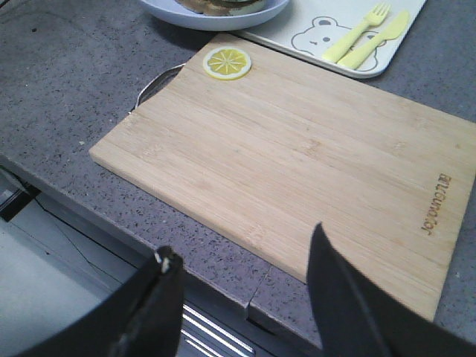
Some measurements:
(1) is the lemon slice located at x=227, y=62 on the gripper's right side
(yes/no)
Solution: No
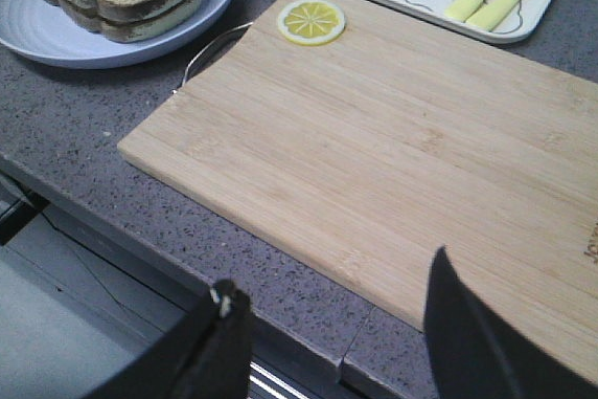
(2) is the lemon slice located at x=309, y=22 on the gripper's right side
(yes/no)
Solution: No
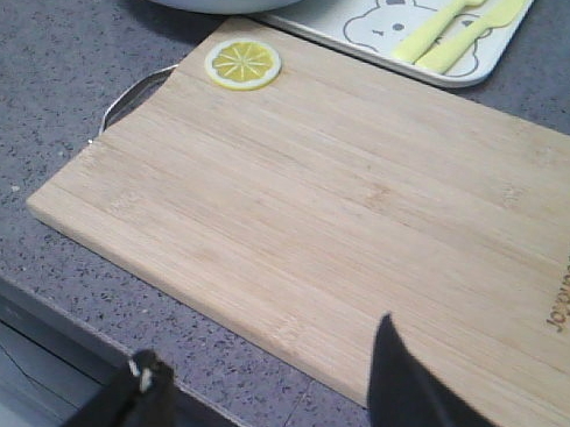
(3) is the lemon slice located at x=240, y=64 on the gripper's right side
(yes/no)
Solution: No
